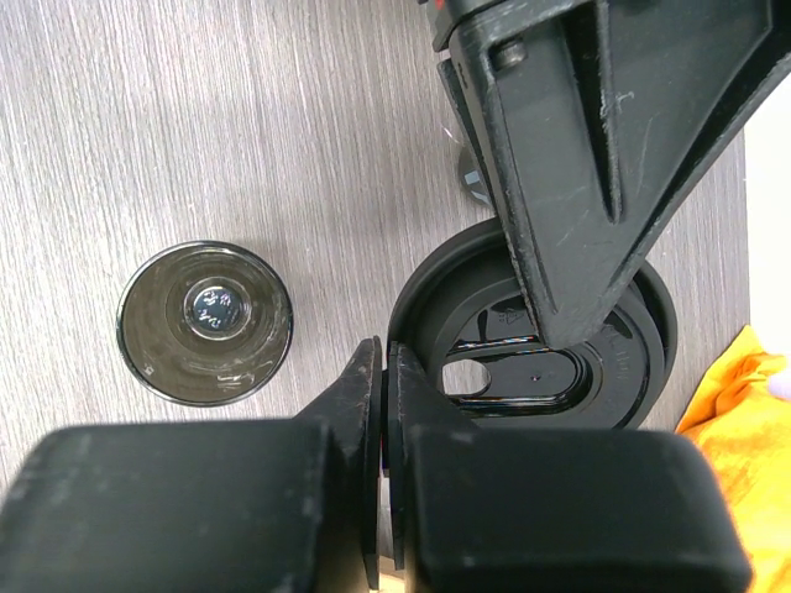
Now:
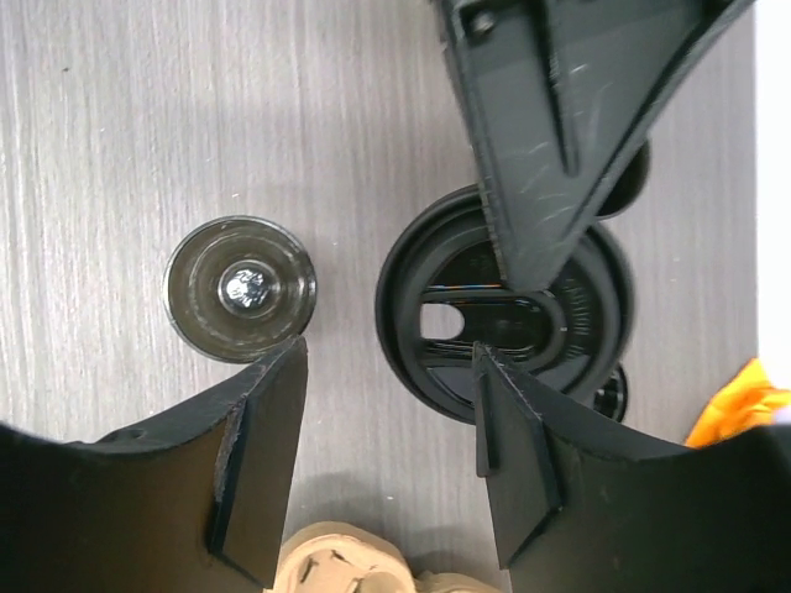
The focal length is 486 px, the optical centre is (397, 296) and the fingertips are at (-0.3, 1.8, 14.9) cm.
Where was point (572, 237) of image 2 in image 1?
[618, 289]
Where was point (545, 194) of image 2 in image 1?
[586, 245]
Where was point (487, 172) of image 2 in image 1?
[521, 230]
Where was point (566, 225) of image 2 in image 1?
[611, 276]
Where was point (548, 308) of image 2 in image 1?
[585, 357]
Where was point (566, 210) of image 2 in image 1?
[610, 260]
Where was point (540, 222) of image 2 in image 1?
[581, 276]
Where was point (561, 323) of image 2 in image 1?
[600, 370]
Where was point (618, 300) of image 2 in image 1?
[660, 337]
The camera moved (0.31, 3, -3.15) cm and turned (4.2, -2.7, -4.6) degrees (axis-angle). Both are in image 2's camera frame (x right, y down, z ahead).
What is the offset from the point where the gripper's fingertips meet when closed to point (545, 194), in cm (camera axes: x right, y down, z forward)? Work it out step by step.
Same point in image 1: (586, 245)
Lens distortion: small
Without the rotation = (586, 245) rotated by (-4.2, 2.7, 4.6) degrees = (614, 297)
Parallax in y = 297 − 194 = 103 px
Pixels from centre = 297 − 296 = 1 px
Depth = (focal length × move down − pixels from centre × move ahead) / parallax = (486 × 3 − 1 × (-3.15)) / 103 = (1458 − (-3.15)) / 103 = 1461.15 / 103 = 14.2 cm
Right of the camera = (x − centre x) × depth / focal length = (545 − 397) × 14.2 / 486 = 4.3 cm
Down from the camera = (y − centre y) × depth / focal length = (194 − 296) × 14.2 / 486 = -3.0 cm
From the fingertips = (right, down, depth) − fingertips = (4.3, -3.0, 14.2) − (-0.3, 1.8, 14.9) = (4.6, -4.8, -0.7) cm
Would the fingertips close on that exact spot? no
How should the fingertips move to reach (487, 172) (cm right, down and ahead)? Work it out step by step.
Same point in image 1: (521, 230)
Lens distortion: small
Without the rotation = (521, 230) rotated by (-4.2, 2.7, 4.6) degrees = (548, 276)
Parallax in y = 276 − 172 = 104 px
Pixels from centre = 276 − 296 = -20 px
Depth = (focal length × move down − pixels from centre × move ahead) / parallax = (486 × 3 − (-20) × (-3.15)) / 104 = (1458 − 63) / 104 = 1395 / 104 = 13.4 cm
Right of the camera = (x − centre x) × depth / focal length = (487 − 397) × 13.4 / 486 = 2.5 cm
Down from the camera = (y − centre y) × depth / focal length = (172 − 296) × 13.4 / 486 = -3.4 cm
From the fingertips = (right, down, depth) − fingertips = (2.5, -3.4, 13.4) − (-0.3, 1.8, 14.9) = (2.8, -5.2, -1.5) cm
Would the fingertips close on that exact spot? no
